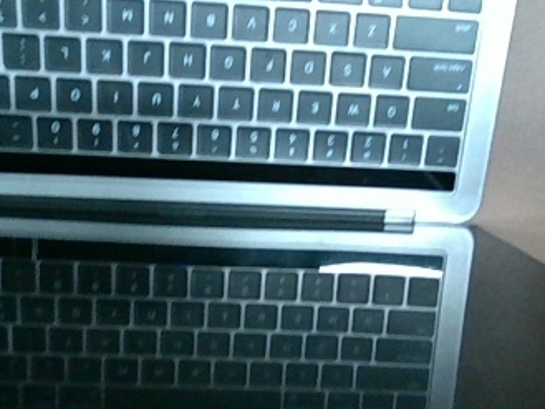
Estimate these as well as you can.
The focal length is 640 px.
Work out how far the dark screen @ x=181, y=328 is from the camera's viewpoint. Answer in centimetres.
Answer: Somewhere near 18.2 centimetres.
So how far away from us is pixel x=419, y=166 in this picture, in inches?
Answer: The depth is 12.8 inches.
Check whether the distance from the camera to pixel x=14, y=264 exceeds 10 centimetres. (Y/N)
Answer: Y
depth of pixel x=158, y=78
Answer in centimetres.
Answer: Approximately 29.7 centimetres.
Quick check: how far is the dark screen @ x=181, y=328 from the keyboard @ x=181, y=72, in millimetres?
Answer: Straight line: 150 millimetres.
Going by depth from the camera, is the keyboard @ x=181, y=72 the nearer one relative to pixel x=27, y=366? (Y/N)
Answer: N
